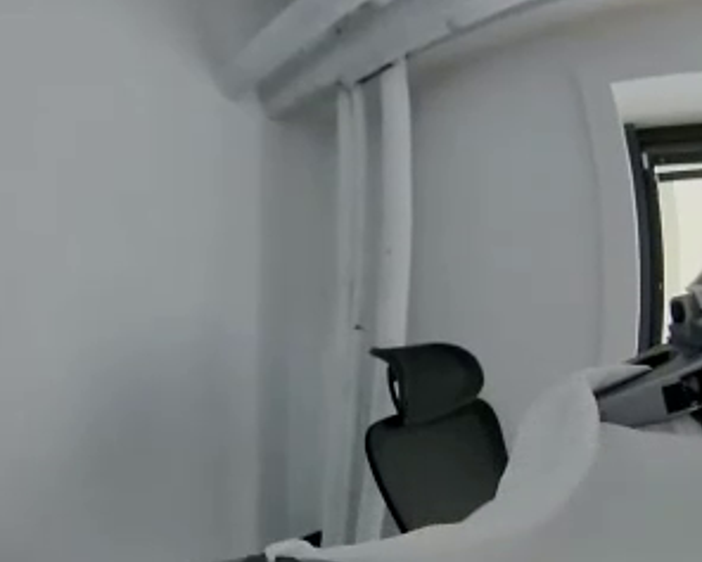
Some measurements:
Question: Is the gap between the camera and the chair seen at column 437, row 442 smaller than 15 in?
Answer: no

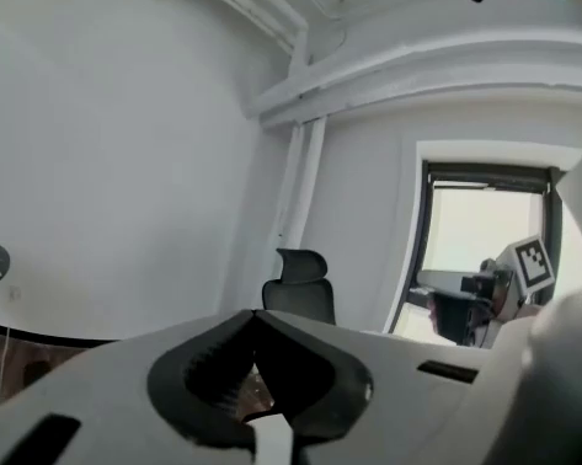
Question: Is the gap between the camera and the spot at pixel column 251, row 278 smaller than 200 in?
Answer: yes

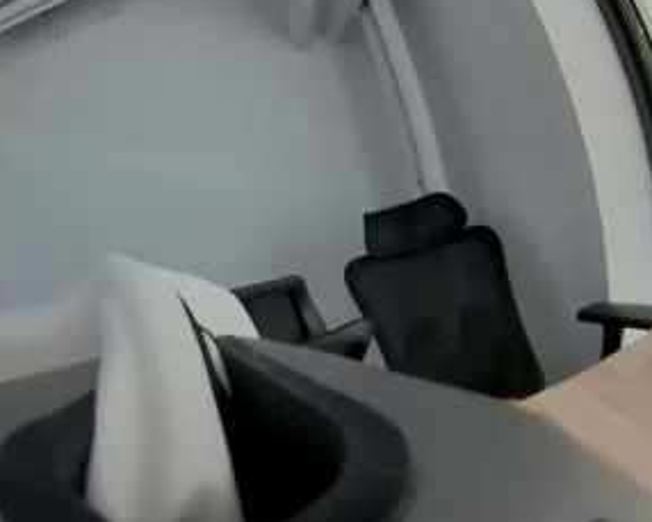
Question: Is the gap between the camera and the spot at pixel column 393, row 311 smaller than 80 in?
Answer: yes

